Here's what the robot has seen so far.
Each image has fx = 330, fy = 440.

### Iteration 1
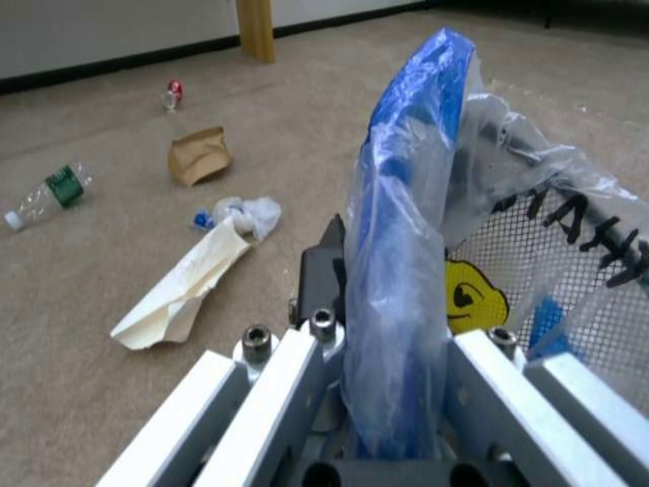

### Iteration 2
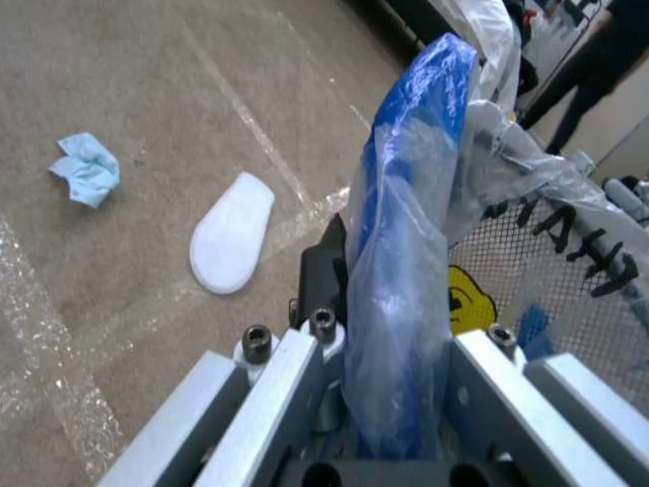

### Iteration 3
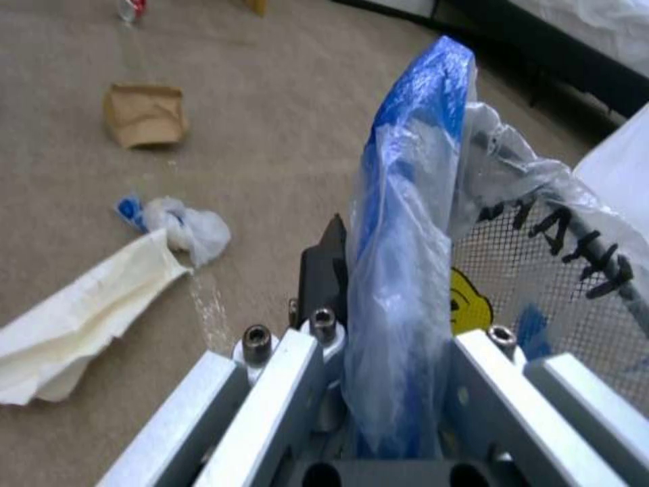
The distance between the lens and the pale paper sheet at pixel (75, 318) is 399 millimeters.
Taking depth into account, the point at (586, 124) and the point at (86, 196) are 2624 millimeters apart.
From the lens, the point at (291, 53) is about 1289 millimeters away.
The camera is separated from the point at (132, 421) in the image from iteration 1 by 425 millimeters.
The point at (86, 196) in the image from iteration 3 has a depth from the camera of 566 millimeters.
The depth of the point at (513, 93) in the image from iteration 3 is 2048 millimeters.
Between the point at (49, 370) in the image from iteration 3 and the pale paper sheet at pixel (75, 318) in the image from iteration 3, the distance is 54 millimeters.
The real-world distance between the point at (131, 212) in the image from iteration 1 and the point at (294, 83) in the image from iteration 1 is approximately 854 millimeters.
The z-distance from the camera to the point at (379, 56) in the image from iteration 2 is 1959 millimeters.
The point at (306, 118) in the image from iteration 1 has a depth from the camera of 1126 millimeters.
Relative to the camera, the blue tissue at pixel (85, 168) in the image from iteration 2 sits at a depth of 483 millimeters.
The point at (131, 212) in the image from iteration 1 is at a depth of 773 millimeters.
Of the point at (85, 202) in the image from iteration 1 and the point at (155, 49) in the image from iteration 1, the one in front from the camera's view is the point at (85, 202) in the image from iteration 1.
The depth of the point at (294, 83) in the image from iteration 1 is 1414 millimeters.
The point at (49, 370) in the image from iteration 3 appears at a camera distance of 360 millimeters.
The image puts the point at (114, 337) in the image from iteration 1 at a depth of 482 millimeters.
